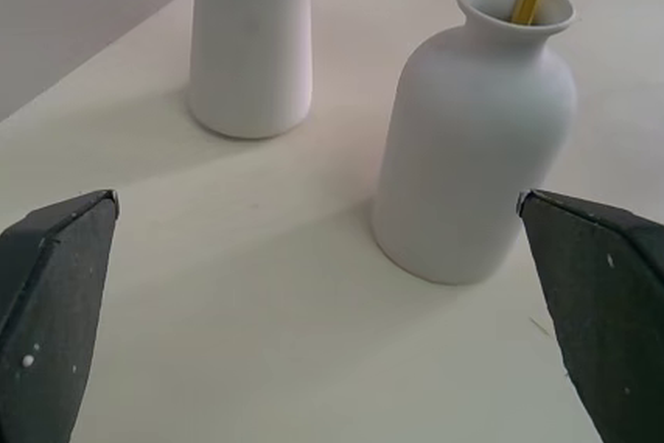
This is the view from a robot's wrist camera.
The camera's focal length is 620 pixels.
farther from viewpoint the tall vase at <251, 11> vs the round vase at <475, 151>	the tall vase
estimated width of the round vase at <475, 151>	0.074 m
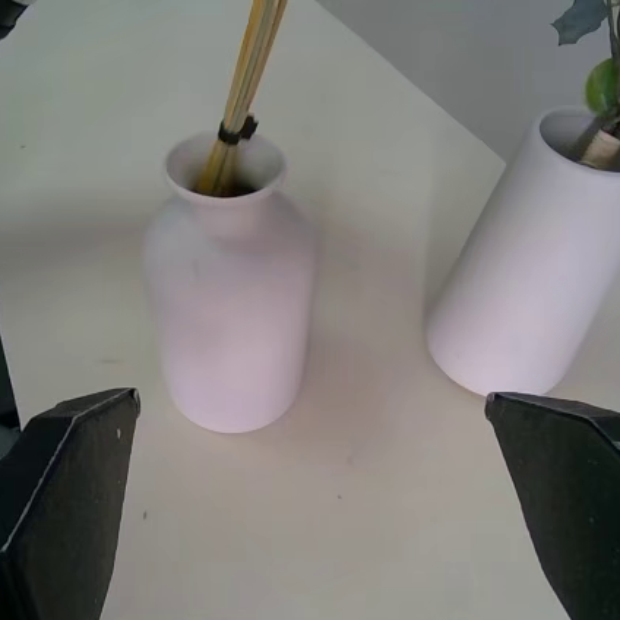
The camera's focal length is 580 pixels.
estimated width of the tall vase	0.066 m
